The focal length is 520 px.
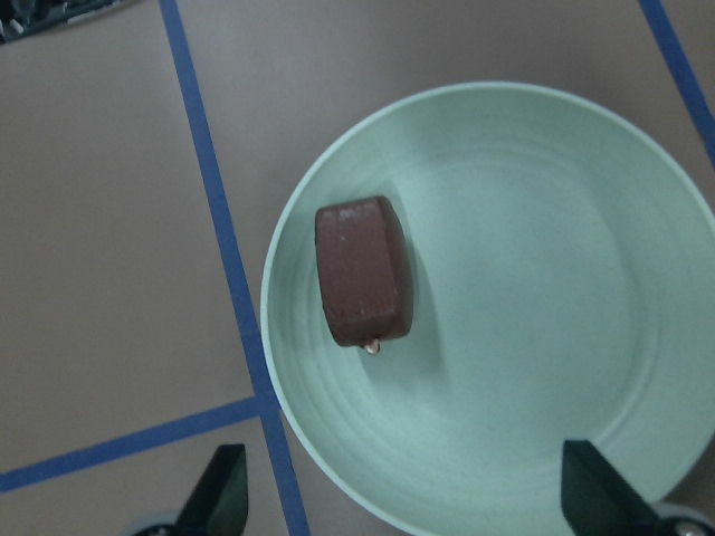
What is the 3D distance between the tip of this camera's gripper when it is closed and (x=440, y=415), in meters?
0.079

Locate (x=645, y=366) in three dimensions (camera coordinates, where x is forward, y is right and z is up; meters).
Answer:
(0.224, 0.123, -0.043)

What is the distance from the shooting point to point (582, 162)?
0.787 feet

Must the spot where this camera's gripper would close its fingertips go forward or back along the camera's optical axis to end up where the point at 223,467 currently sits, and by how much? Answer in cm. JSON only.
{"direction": "back", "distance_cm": 2.9}

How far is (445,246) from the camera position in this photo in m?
0.248

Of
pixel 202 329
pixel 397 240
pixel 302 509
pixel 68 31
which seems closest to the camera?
pixel 397 240

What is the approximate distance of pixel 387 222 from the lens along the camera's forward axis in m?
0.213

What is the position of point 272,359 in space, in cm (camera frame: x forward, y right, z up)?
(22.6, -4.0, -4.0)

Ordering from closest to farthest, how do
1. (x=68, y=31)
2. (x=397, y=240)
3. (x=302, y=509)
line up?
(x=397, y=240)
(x=302, y=509)
(x=68, y=31)

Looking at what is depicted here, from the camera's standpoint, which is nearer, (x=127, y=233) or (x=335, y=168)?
(x=335, y=168)

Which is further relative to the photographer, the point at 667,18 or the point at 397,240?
the point at 667,18

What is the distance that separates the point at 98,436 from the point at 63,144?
0.527 ft

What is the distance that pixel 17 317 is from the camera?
0.276m

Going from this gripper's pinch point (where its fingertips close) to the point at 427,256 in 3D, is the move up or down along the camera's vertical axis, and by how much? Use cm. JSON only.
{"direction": "up", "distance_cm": 6.4}

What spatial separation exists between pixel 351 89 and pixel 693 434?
22.2cm

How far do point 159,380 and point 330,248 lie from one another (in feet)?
0.391

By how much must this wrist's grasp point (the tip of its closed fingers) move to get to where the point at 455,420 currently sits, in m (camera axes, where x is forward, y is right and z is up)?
(0.074, 0.030, -0.011)

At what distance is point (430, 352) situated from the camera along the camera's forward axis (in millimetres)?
241

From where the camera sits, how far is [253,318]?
10.17 inches

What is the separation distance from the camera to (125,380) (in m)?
0.262

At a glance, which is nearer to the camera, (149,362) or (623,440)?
(623,440)

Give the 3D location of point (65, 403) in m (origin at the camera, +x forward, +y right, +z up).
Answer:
(0.264, -0.152, -0.070)

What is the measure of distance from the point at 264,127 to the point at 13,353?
0.586ft

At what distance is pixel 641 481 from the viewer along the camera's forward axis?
0.206 meters

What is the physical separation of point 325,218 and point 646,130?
0.535 feet

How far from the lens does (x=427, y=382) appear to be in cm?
23.9

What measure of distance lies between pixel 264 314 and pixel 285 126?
0.106 meters
